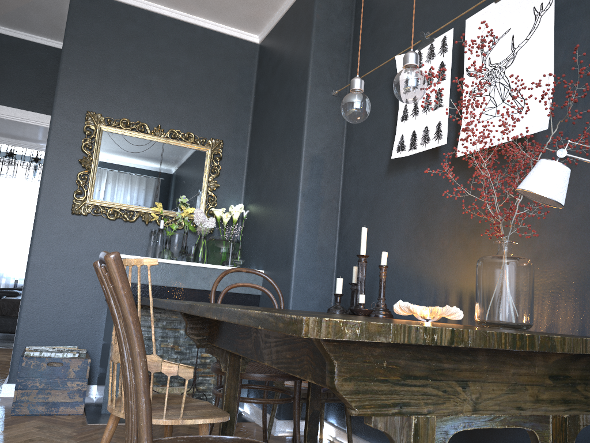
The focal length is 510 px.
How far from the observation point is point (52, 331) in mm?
3525

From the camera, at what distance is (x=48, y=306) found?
139 inches

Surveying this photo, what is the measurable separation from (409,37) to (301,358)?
7.17 feet

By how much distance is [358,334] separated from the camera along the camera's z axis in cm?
78

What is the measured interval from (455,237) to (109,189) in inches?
101

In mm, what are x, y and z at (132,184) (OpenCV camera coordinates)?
(-1219, -340, 3827)

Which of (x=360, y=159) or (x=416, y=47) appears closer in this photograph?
(x=416, y=47)

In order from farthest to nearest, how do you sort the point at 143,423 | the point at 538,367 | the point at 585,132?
the point at 585,132 > the point at 538,367 > the point at 143,423

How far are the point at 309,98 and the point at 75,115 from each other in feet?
5.74

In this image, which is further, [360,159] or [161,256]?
[161,256]

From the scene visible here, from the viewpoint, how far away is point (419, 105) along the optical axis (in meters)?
2.52

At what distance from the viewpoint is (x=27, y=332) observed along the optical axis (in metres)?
3.46

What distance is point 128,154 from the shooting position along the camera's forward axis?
3.84 meters

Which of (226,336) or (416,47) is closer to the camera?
(226,336)

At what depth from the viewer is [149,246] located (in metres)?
3.78

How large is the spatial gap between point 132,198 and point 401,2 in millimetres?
2291

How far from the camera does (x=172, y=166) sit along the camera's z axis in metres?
3.97

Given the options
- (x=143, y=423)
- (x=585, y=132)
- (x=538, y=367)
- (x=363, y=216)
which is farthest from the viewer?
(x=363, y=216)

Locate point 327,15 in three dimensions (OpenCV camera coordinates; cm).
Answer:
(22, -143, 342)

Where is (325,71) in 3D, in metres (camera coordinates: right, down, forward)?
(0.20, -1.04, 3.37)

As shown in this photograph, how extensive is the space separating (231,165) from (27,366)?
2.08 metres

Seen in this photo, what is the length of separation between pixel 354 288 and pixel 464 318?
0.54 meters

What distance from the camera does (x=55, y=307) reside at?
355cm
